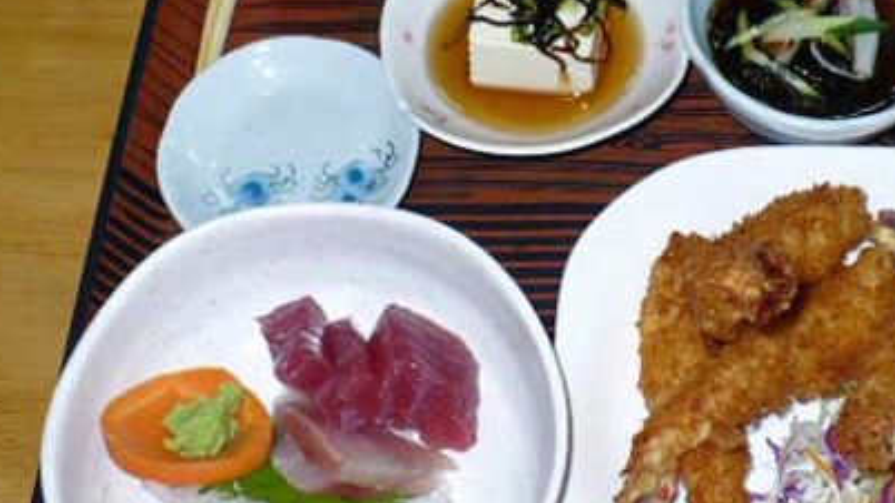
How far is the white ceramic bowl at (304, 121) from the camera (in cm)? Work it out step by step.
Opposite edges: (160, 136), (421, 136)
True span ≈ 10.1 cm
Apparent span = 421 − 160 = 261 px
Focal length ≈ 1540 px
Distance from the camera = focal length × true span ÷ apparent span = 1540 × 10.1 ÷ 261 = 59.6 cm
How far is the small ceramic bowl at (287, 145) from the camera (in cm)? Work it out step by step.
Opposite edges: (159, 137), (421, 135)
True span ≈ 10.1 cm
Apparent span = √((421 − 159)² + (137 − 135)²) = 262 px
Distance from the camera = focal length × true span ÷ apparent span = 1540 × 10.1 ÷ 262 = 59.4 cm
